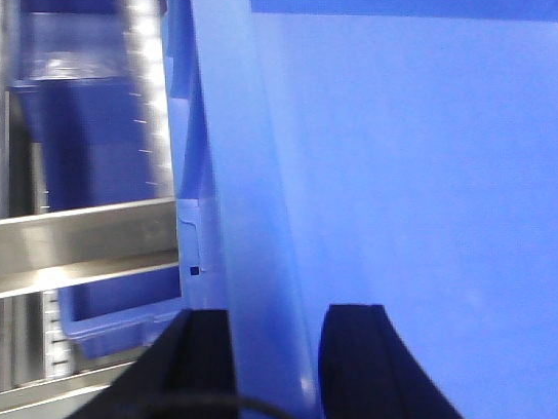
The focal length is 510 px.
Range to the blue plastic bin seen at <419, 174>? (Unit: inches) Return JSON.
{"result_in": 12.0}
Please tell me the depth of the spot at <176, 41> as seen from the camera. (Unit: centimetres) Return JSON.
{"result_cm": 23.5}
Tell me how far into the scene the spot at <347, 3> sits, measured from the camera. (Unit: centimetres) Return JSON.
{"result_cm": 33.2}
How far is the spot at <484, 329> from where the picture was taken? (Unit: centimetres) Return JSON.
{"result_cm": 28.6}
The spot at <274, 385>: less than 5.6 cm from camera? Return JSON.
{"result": false}
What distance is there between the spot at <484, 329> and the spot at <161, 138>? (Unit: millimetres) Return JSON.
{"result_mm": 252}
